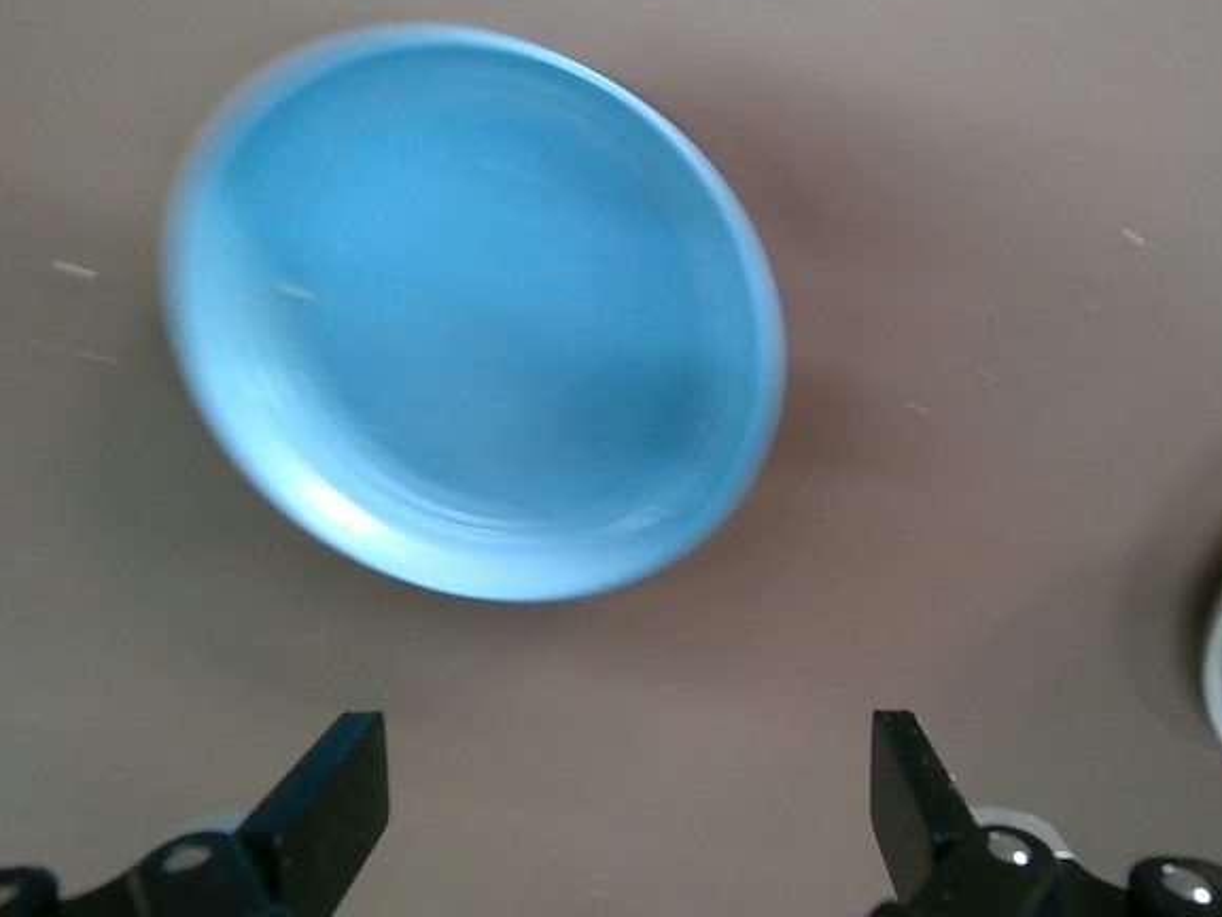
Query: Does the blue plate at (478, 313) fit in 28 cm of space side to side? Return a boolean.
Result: true
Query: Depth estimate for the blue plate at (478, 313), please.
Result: 28.5 cm
